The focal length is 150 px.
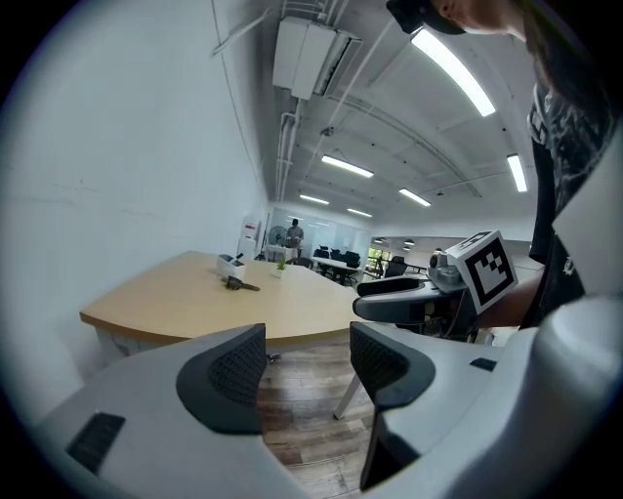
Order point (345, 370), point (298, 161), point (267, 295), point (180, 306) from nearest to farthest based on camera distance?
point (180, 306) < point (267, 295) < point (345, 370) < point (298, 161)

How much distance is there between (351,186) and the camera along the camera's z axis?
5278 mm

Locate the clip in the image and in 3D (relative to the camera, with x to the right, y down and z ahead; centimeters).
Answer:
[238,283], at (-27.5, 13.0, 51.6)

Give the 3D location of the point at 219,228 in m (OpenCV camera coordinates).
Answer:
(-1.127, -0.252, 1.620)

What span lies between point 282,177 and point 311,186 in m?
1.71

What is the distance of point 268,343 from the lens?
11.55 inches

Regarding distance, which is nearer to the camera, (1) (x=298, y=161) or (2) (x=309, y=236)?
(1) (x=298, y=161)

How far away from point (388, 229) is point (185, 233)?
5.84m

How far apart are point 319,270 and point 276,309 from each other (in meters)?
3.53

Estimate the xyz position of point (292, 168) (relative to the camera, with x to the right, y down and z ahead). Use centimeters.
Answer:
(-68.1, -292.0, 488.1)

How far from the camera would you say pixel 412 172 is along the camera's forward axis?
3.56m

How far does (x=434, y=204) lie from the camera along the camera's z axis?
428.6 cm

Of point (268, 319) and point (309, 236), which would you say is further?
point (309, 236)

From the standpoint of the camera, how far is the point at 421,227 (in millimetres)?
4479

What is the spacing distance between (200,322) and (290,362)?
1101 millimetres

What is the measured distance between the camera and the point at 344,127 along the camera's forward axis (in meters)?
2.72

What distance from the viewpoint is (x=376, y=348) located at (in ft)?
0.21

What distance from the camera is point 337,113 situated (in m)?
2.37
